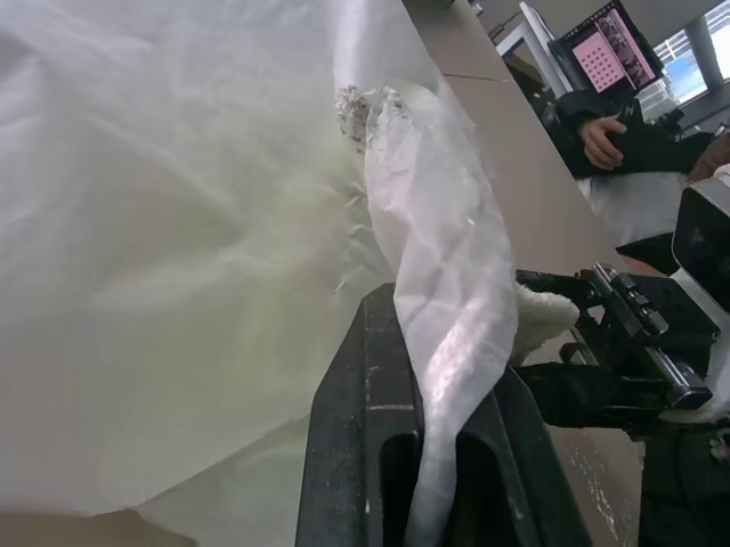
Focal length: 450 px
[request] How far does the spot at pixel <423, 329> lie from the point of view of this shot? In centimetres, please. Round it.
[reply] 6
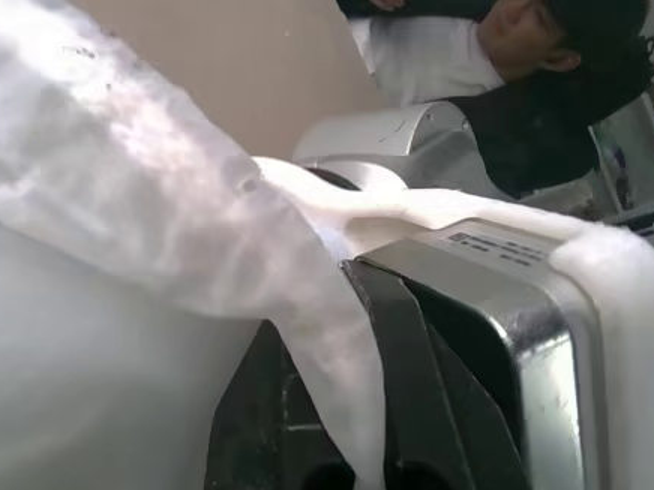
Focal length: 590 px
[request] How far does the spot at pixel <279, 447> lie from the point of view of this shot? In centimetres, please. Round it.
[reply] 6
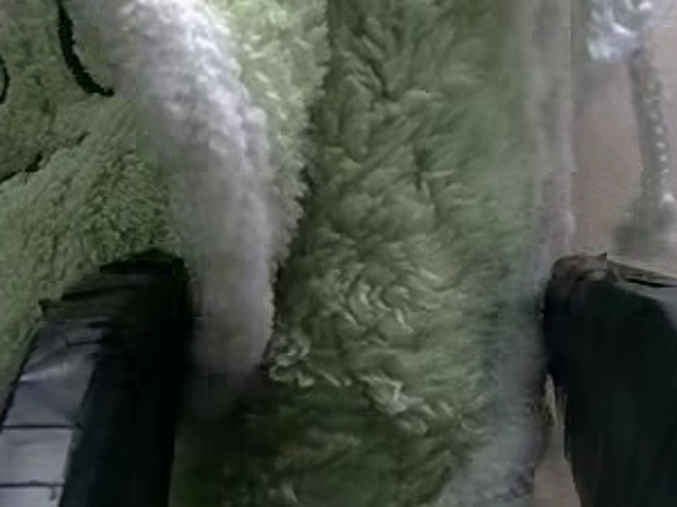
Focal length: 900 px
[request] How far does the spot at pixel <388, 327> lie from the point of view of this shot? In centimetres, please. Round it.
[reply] 9
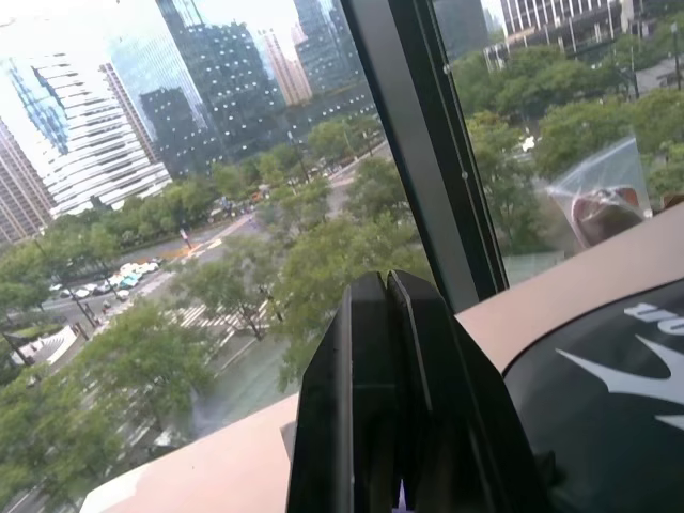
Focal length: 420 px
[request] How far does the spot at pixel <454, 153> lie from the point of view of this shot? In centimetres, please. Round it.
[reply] 82
